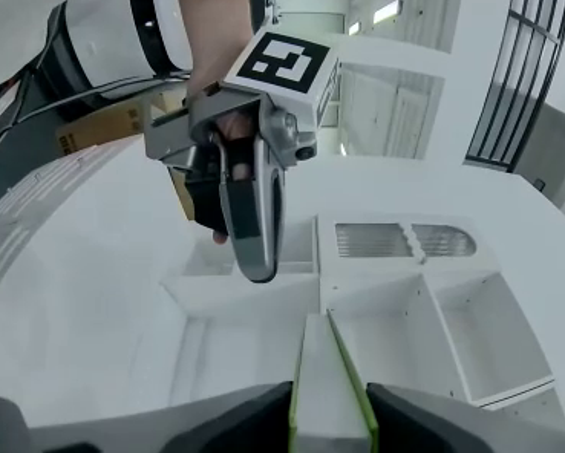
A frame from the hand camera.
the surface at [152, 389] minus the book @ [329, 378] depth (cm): 43.2
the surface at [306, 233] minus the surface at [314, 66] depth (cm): 70.5
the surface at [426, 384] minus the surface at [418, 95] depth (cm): -155.0
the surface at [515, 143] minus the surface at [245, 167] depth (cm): 167.6
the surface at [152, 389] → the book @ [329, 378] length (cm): 69.4
